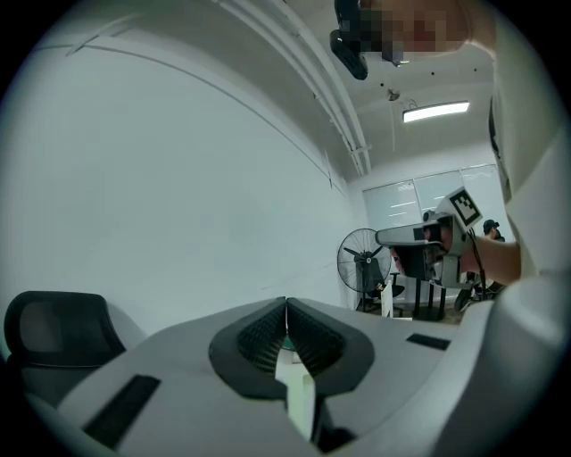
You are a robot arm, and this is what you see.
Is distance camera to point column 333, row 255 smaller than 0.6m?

No.

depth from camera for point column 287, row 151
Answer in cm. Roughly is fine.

Approx. 104cm.

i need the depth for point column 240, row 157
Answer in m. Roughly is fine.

Approx. 0.65m.

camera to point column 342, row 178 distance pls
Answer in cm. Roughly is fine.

Approx. 270cm.

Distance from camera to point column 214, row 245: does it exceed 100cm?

No.

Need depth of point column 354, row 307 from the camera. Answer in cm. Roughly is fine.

Approx. 201cm.

